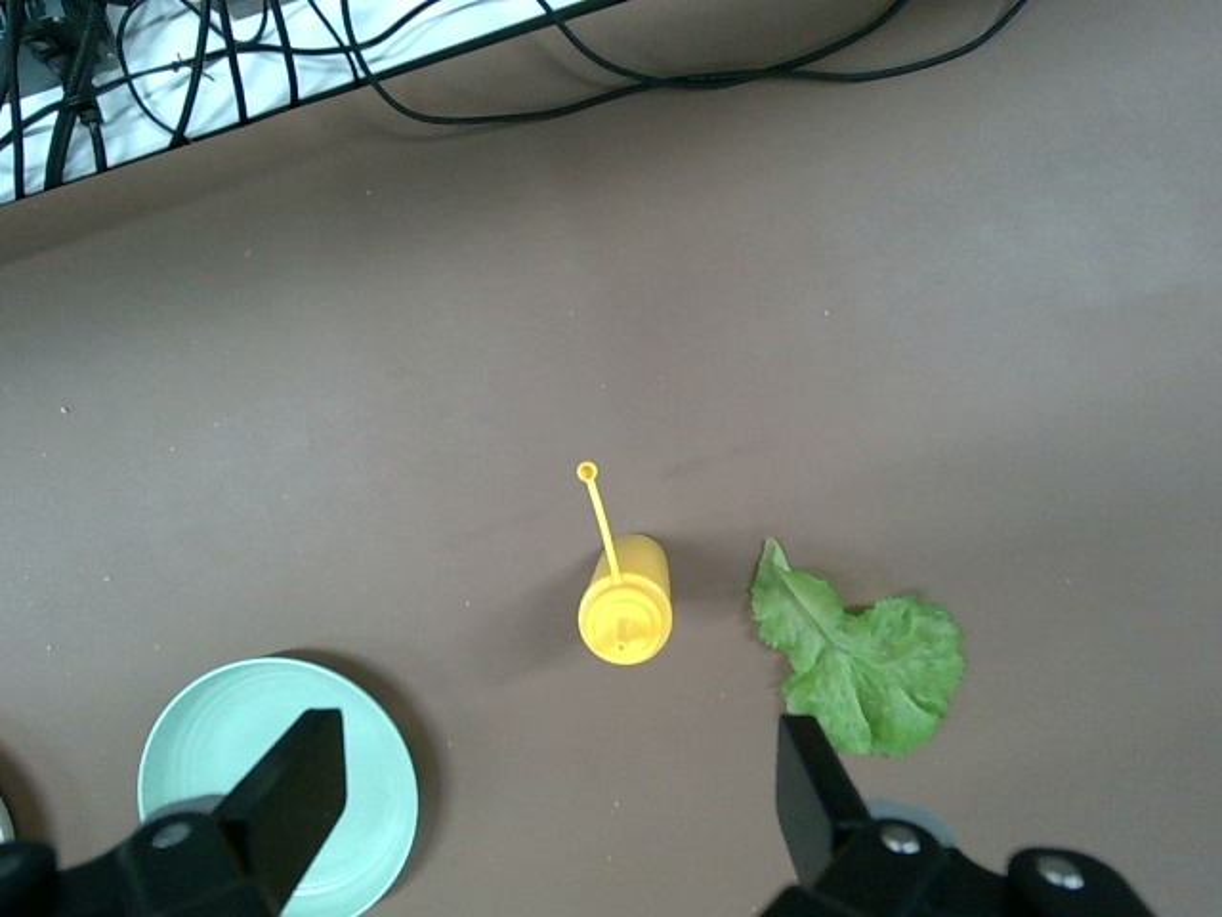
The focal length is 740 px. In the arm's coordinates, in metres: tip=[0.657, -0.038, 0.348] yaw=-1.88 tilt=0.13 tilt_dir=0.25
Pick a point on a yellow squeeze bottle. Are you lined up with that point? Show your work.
Yellow squeeze bottle: at (625, 602)
Spot straight below the gripper: (619, 575)
Error right in the picture: about 0.003 m
Error up in the picture: about -0.010 m
Picture right, in the arm's axes = (cos(yaw), sin(yaw)) = (cos(-1.88), sin(-1.88)) = (-0.304, -0.953)
Picture up, in the arm's axes = (-sin(yaw), cos(yaw)) = (0.953, -0.304)
Move = error right * picture right + error up * picture up = 0.003 * (-0.304, -0.953) + (-0.010) * (0.953, -0.304) = (-0.010, 0.000) m
New position = tip + move = (0.657, -0.038) + (-0.010, 0.000) = (0.647, -0.038) m
Length of the move = sqrt((-0.010)^2 + 0.000^2) = 0.010 m
Lined up (within 0.02 m)? 0.010 < 0.02, so yes
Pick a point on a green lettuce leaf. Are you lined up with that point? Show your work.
Green lettuce leaf: at (875, 677)
Spot straight below the gripper: (619, 575)
Error right in the picture: about 0.164 m
Error up in the picture: about -0.090 m
Picture right, in the arm's axes = (cos(yaw), sin(yaw)) = (cos(-1.88), sin(-1.88)) = (-0.304, -0.953)
Picture up, in the arm's axes = (-sin(yaw), cos(yaw)) = (0.953, -0.304)
Move = error right * picture right + error up * picture up = 0.164 * (-0.304, -0.953) + (-0.090) * (0.953, -0.304) = (-0.136, -0.129) m
New position = tip + move = (0.657, -0.038) + (-0.136, -0.129) = (0.521, -0.167) m
Length of the move = sqrt((-0.136)^2 + (-0.129)^2) = 0.187 m
Lined up (within 0.02 m)? 0.187 >= 0.02, so no
